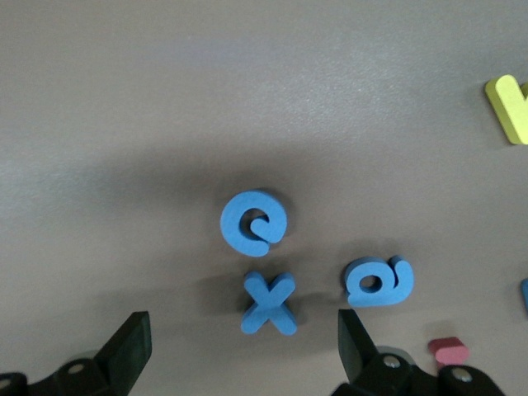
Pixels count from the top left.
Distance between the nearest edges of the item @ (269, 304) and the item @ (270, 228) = 0.9 cm
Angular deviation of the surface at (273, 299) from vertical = 89 degrees
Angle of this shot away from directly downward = 10 degrees
